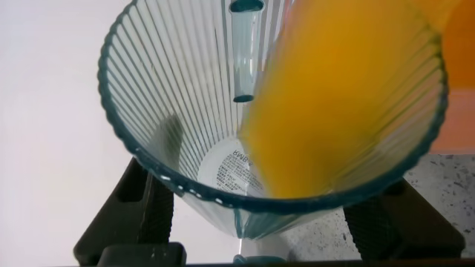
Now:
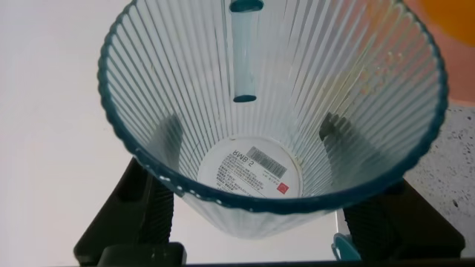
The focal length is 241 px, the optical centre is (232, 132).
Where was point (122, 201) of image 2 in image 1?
on the gripper
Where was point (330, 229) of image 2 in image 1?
[233, 249]
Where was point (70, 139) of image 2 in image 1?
out of view
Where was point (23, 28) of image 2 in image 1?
out of view
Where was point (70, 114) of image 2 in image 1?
out of view
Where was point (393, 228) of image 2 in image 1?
on the gripper
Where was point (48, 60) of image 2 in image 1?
out of view
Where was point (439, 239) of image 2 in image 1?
on the gripper
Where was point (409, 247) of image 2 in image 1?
on the gripper
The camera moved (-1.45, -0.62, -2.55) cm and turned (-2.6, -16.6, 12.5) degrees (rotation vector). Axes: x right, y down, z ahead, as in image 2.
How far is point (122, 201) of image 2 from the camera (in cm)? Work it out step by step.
In image 1: it moves with the camera, so can't triangulate
Estimated depth: about 7.6 cm
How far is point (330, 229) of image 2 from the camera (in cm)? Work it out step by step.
In image 1: (233, 249)
Lens distortion: small
Without the rotation = (233, 249) rotated by (2.6, 16.6, -12.5) degrees = (329, 231)
Disparity in y = 231 - 229 = 2 px, too small to triangulate
Estimated depth: about 54.7 cm
